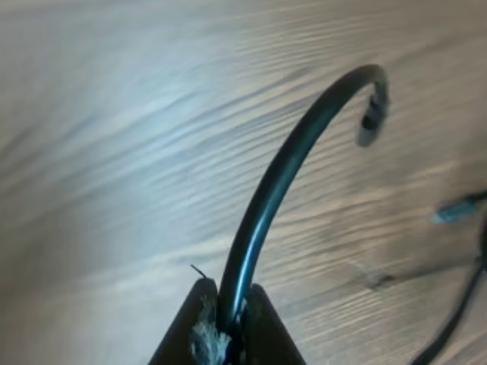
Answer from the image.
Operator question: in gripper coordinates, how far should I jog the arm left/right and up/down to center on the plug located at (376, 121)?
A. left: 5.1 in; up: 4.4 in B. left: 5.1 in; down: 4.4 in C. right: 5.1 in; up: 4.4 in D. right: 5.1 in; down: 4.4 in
D. right: 5.1 in; down: 4.4 in
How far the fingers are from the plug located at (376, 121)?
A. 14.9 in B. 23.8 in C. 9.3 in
A. 14.9 in
